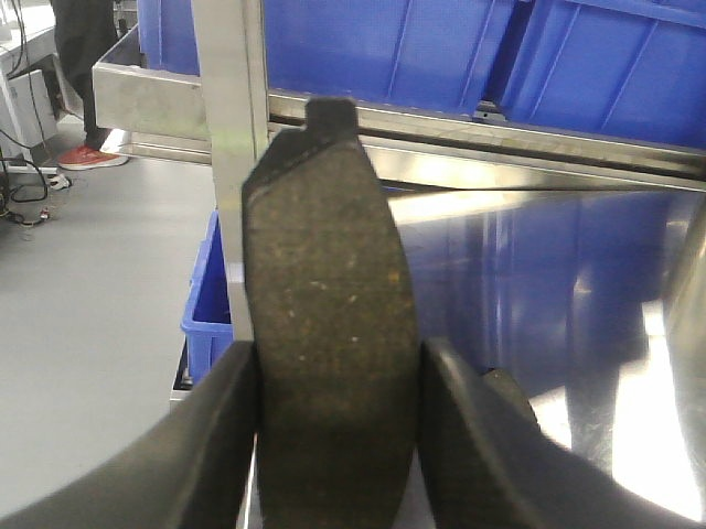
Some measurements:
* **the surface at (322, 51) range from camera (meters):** 0.69
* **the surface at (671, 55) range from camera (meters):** 0.67
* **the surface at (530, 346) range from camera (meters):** 0.44
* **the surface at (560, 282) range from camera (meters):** 0.51
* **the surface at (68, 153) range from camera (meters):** 2.43
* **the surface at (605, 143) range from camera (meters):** 0.69
